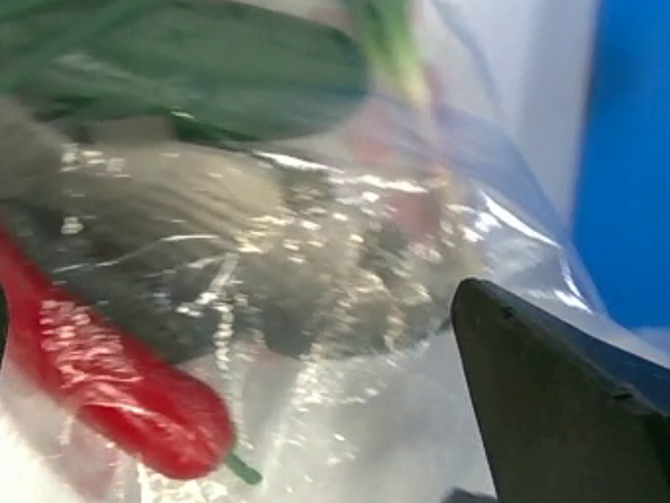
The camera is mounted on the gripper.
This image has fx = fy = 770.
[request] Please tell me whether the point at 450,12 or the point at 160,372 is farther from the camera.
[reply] The point at 450,12.
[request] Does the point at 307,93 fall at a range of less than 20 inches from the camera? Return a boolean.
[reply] True
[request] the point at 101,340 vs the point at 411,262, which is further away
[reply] My answer is the point at 411,262.
